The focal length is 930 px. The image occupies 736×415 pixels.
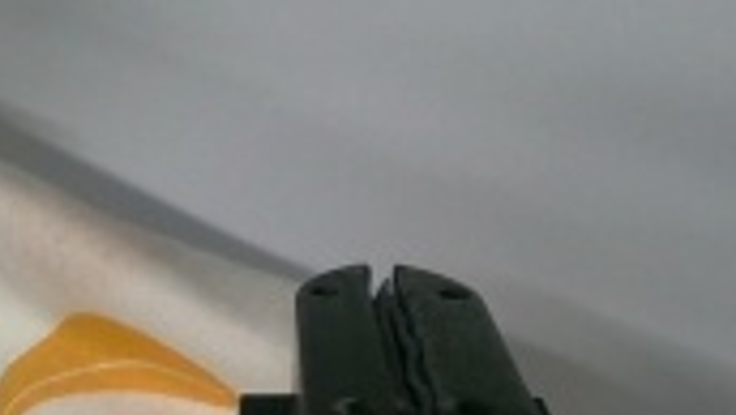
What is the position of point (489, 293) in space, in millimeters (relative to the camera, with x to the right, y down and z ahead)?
(18, 13, 144)

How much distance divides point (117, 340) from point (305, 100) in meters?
0.06

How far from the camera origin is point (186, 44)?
7.96 inches

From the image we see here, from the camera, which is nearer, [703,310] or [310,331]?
[310,331]

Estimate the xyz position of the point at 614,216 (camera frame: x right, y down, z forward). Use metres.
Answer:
(0.037, 0.002, 0.144)

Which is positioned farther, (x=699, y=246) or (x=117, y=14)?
(x=117, y=14)

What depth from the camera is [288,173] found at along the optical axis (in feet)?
0.56

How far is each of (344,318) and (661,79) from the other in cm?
8.4

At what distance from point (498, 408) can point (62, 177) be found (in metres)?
0.14

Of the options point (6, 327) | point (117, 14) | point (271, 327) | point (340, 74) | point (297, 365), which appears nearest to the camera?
point (297, 365)

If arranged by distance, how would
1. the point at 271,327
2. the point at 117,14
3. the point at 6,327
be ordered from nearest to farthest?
the point at 271,327
the point at 6,327
the point at 117,14

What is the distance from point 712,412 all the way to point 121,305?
8.7 centimetres

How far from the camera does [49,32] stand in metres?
0.22

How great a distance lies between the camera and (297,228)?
0.16 metres

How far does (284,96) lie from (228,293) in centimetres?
5.9

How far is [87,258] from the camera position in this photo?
0.496 ft

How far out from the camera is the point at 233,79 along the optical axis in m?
0.19

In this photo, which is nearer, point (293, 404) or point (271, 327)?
point (293, 404)

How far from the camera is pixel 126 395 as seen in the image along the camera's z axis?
135mm

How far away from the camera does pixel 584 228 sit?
145 mm

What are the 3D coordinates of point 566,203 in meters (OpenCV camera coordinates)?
(0.030, 0.000, 0.148)

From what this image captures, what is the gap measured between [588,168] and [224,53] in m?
0.08

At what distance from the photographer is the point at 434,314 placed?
0.10 metres
